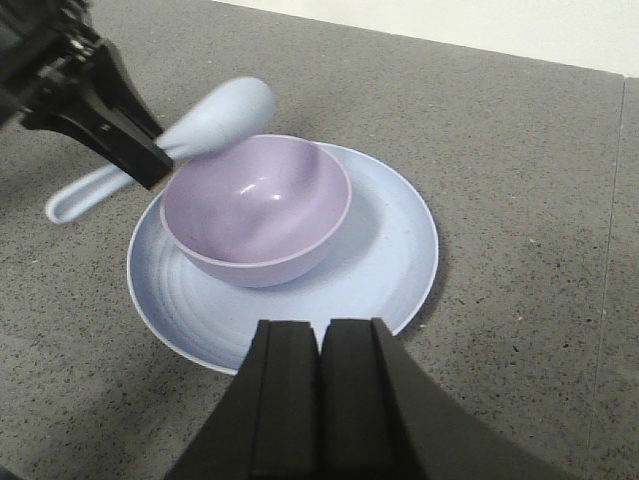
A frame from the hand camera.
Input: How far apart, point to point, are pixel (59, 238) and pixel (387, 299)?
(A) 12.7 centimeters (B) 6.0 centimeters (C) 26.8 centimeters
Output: C
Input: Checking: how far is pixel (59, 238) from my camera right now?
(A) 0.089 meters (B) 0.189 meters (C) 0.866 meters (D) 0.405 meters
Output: D
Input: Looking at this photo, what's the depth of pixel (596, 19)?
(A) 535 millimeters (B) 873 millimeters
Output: A
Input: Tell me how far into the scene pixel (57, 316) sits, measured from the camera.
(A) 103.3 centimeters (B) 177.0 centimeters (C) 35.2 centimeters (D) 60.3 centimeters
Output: C
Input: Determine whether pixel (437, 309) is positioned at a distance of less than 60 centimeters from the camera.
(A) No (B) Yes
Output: B
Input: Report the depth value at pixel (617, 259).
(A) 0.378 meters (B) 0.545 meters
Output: A
